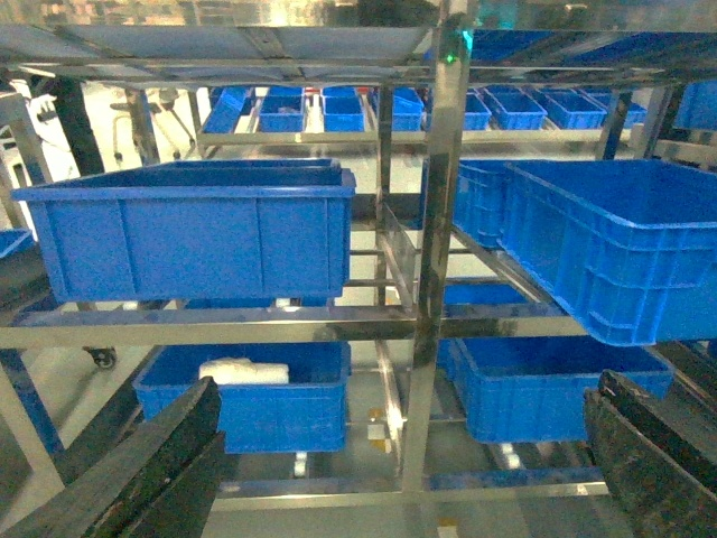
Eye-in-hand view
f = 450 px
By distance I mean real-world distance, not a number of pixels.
Q1. Can you measure point (38, 63) to point (686, 495)?
A1. 949 millimeters

Q2. distance camera point (406, 287)
A2. 809 millimeters

Q3. what depth is point (686, 495) at
A3. 74 millimeters

Q4. For this image, determine the depth of point (84, 387).
A4. 1464 millimeters

Q5. Which of point (38, 63) and point (529, 411) is the camera farther from?
A5. Point (529, 411)

Q6. Estimate the camera's range to point (219, 457).
A6. 95 millimeters

Q7. Quick one: depth of point (232, 399)?
A7. 890 millimeters

